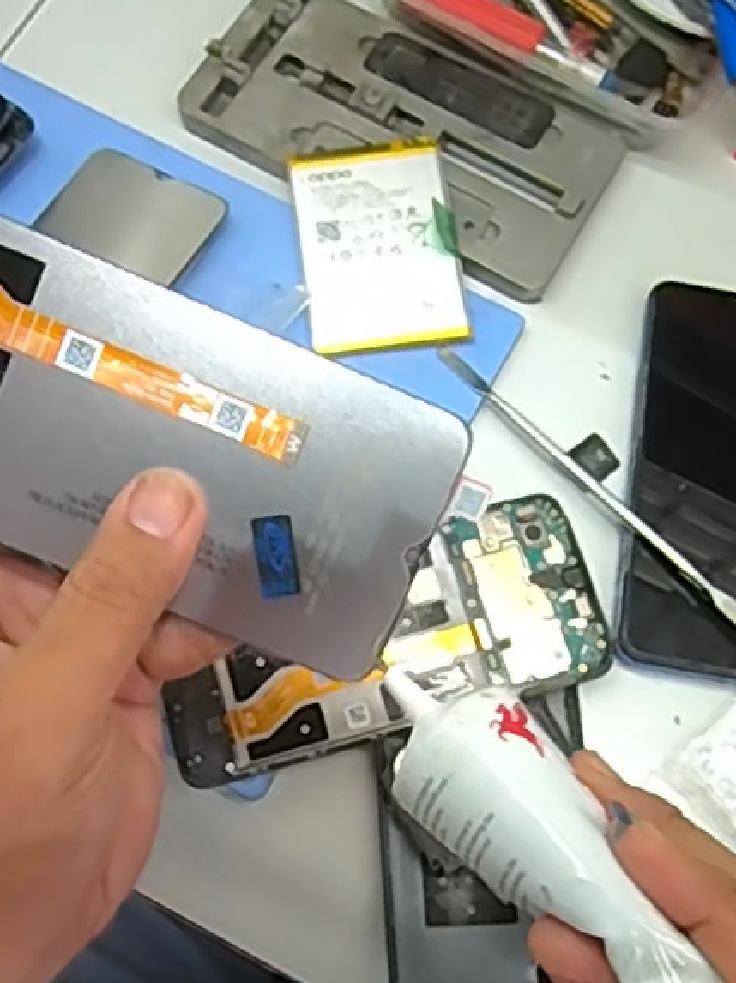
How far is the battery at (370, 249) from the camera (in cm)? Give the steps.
Endpoints: (367, 149), (393, 350)
Physical size ~ 8.2 cm
Size in pixels = sqrt((393 - 367)**2 + (350 - 149)**2) = 203 px
Focal length ~ 1020 px
Depth = focal length * physical size / size in pixels = 1020 * 8.2 / 203 = 41.2 cm
